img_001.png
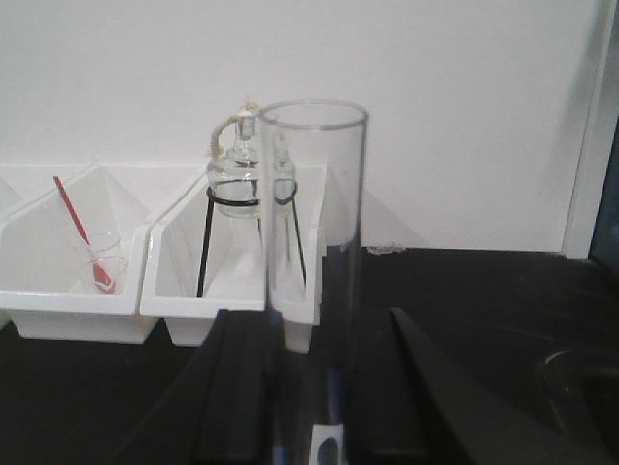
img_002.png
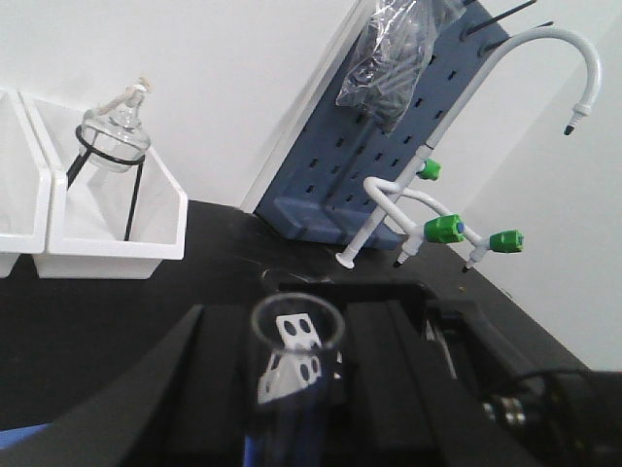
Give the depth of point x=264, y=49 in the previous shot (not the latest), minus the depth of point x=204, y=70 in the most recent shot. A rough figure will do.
-7 inches
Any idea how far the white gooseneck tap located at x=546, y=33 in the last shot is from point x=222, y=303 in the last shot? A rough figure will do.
26 inches
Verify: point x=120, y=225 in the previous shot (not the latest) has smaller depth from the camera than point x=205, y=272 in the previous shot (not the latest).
no
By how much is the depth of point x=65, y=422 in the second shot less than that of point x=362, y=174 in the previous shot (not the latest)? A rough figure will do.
20 inches
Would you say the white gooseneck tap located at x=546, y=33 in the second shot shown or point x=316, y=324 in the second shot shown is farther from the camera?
the white gooseneck tap located at x=546, y=33 in the second shot shown
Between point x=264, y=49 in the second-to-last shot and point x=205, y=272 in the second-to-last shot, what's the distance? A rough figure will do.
10 inches
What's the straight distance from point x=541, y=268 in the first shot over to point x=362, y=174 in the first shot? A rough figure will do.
10 inches
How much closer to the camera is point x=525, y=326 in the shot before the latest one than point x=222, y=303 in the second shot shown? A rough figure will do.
6 inches
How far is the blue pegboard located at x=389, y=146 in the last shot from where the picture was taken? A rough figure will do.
41 inches
